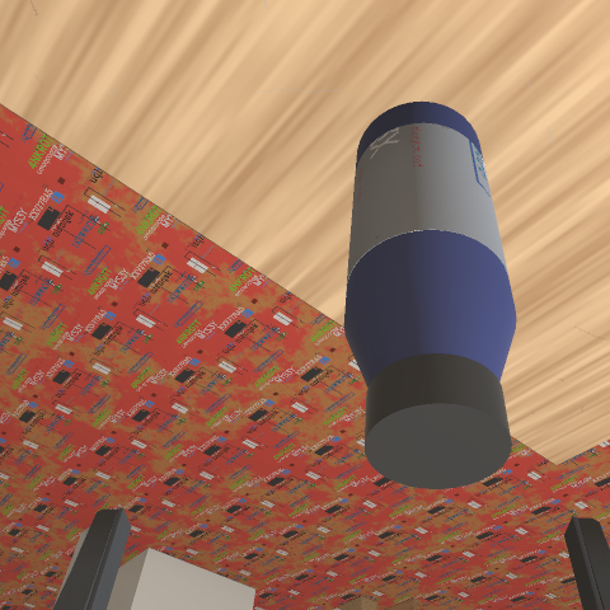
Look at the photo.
TCP-closest the spot at (x=492, y=191) or the bottle: The bottle.
the spot at (x=597, y=150) offset from the jaw tips along pointing direction: 12.6 centimetres.
the spot at (x=564, y=294) depth (from camera): 25.4 centimetres.
the spot at (x=564, y=294) left-right relation to gripper: Right.
the spot at (x=597, y=150) left/right of gripper: Right.
